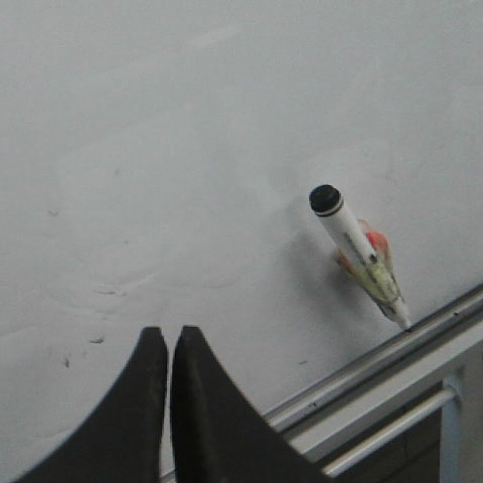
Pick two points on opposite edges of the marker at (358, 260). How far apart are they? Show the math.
True size ~ 1.7 cm
Edges: (348, 268), (375, 249)
Apparent size = sqrt((375 - 348)**2 + (268 - 249)**2) = 33 px
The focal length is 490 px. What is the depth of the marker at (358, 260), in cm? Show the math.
Distance from the camera = focal length * true size / apparent size = 490 * 1.7 / 33 = 25.2 cm
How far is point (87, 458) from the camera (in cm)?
6.5
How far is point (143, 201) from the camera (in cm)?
22.4
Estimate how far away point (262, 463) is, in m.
0.065
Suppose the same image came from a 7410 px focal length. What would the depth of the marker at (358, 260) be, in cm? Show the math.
Distance from the camera = focal length * true size / apparent size = 7410 * 1.7 / 33 = 381.7 cm
